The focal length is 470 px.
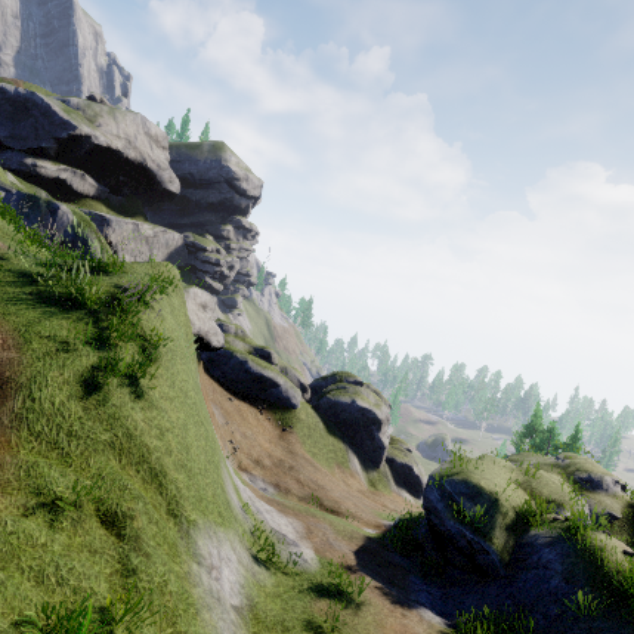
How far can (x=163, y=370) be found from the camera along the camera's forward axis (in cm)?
1048

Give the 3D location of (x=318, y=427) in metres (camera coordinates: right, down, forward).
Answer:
(0.00, 6.96, 29.01)

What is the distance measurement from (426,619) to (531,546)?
377cm

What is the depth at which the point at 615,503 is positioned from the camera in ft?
67.9

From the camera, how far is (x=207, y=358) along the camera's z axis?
27.3 m

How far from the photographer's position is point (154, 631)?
584 cm

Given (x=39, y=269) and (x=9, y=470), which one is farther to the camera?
(x=39, y=269)

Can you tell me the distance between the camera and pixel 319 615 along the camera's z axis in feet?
32.7

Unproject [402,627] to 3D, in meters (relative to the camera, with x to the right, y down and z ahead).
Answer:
(1.94, 7.13, 10.52)

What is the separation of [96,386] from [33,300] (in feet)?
8.38

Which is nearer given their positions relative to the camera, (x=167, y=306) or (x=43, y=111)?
(x=167, y=306)

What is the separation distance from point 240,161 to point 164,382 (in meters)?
70.3

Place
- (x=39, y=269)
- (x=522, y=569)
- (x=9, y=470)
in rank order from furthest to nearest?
(x=522, y=569) > (x=39, y=269) > (x=9, y=470)

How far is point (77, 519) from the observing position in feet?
19.4

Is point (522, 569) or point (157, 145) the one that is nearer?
point (522, 569)

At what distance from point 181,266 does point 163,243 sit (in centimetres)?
596

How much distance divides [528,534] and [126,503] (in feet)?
38.1

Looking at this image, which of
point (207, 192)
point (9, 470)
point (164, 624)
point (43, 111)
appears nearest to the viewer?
point (9, 470)

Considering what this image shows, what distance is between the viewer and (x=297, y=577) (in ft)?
37.1

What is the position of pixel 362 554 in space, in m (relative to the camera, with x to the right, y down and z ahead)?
(1.36, 7.30, 14.08)

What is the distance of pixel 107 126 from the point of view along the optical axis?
5350 centimetres

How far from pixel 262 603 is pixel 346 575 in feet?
11.7

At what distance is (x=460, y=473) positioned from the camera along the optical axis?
50.3ft
